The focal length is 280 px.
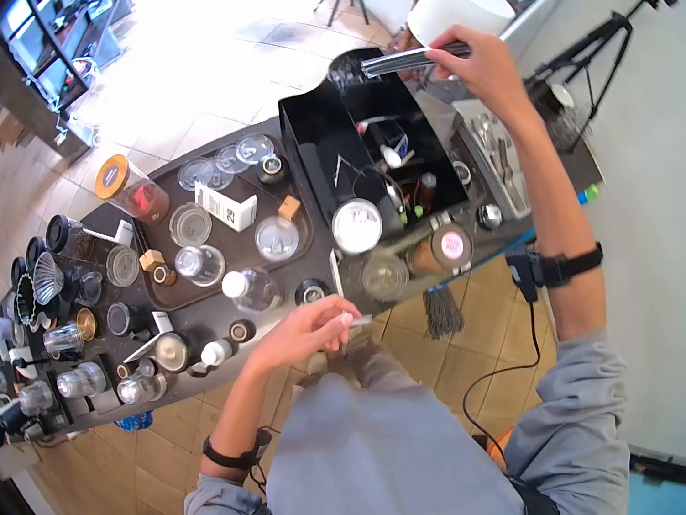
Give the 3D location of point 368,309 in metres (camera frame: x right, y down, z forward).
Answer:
(0.062, 0.125, 0.679)

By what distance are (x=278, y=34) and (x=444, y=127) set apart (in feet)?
7.056

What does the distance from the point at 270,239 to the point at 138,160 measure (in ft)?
5.583

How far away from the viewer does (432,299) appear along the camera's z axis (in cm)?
156.9

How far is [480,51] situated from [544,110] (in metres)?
1.151

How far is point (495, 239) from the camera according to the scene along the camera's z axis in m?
0.792

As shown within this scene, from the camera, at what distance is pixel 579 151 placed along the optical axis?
1.022 m

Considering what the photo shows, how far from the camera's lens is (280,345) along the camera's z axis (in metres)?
0.335

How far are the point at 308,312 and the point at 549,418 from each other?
307mm

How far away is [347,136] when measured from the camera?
693 millimetres

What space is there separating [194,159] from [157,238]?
232mm

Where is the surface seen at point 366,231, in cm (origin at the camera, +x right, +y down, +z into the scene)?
(4.6, -5.2, 56.3)

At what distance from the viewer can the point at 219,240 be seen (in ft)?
2.060

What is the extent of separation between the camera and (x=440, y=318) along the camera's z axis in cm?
156.6

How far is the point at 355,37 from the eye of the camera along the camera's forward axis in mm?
1919

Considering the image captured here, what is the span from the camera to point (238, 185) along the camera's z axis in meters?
0.643

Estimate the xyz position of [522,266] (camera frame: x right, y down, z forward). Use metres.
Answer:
(0.218, 0.011, 0.294)
